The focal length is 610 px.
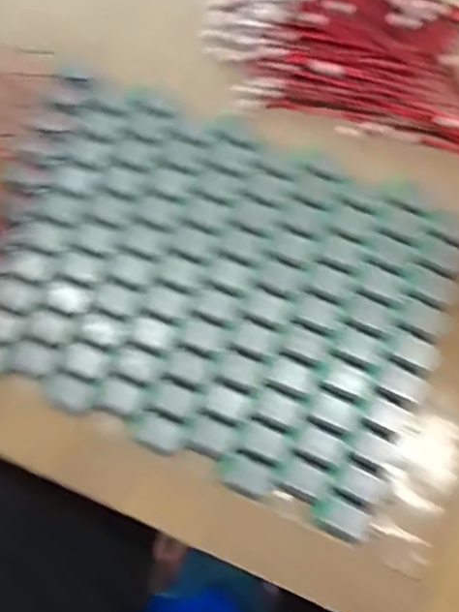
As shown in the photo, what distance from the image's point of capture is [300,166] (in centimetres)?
37.2

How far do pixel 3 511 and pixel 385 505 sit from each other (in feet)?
1.15

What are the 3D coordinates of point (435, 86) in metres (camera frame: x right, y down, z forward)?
(0.127, -0.136, 0.389)

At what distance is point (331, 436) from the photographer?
33.3 cm

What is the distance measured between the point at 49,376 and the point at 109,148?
14.2cm

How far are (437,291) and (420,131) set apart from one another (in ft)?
0.35

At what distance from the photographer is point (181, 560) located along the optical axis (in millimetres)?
556

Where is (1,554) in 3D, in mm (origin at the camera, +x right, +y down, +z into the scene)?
(-200, 218, 522)

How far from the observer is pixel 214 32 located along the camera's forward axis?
0.40 meters

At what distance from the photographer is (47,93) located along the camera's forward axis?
377mm

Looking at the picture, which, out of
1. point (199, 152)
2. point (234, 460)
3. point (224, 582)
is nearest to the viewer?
point (234, 460)

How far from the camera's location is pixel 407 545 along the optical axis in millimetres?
322

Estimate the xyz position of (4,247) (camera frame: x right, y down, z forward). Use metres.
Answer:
(-0.133, -0.035, 0.354)

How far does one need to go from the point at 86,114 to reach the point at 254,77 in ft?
0.36

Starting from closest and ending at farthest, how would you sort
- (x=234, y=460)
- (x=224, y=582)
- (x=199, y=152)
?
1. (x=234, y=460)
2. (x=199, y=152)
3. (x=224, y=582)

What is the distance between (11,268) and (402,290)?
0.23 metres

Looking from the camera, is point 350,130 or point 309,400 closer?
point 309,400

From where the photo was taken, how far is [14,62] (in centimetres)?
38.0

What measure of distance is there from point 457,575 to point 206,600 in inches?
11.51

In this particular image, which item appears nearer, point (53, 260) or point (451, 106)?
point (53, 260)

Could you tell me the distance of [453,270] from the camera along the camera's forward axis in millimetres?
360

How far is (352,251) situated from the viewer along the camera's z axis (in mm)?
358
